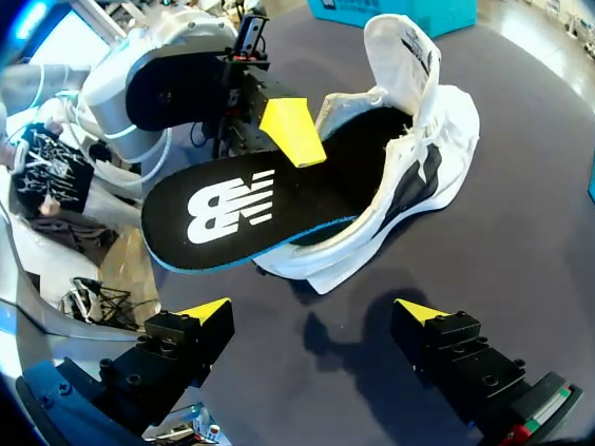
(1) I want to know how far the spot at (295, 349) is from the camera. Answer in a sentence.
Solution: It's 208 millimetres away.
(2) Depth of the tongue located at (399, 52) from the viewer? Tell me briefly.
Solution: 102 millimetres.
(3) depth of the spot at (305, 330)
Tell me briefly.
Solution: Maybe 211 millimetres.
